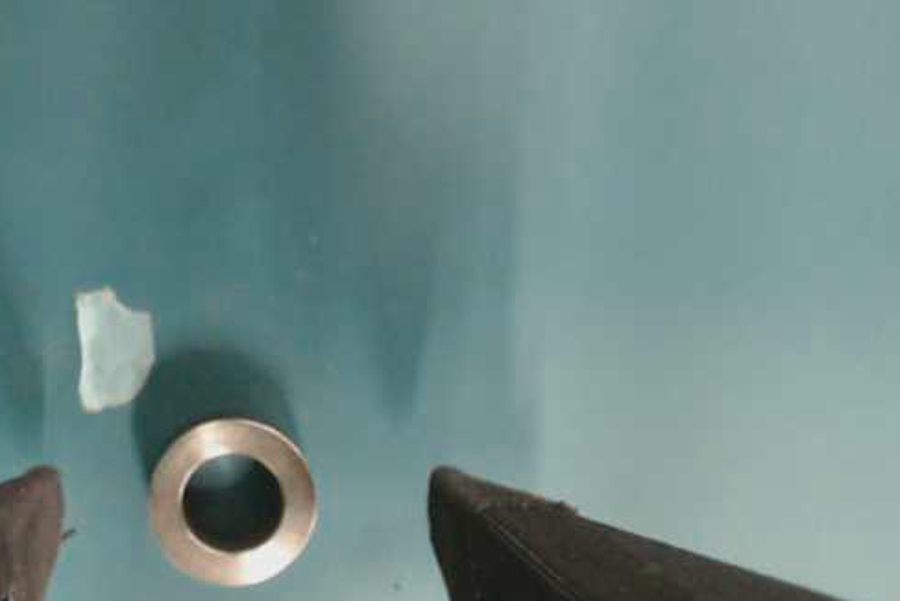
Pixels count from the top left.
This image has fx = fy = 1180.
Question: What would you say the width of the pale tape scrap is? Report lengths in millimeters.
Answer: approx. 12 millimeters

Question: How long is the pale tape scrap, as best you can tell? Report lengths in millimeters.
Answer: approx. 18 millimeters

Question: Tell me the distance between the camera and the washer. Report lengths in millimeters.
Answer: approx. 185 millimeters

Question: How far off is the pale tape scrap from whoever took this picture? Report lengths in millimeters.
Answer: approx. 181 millimeters

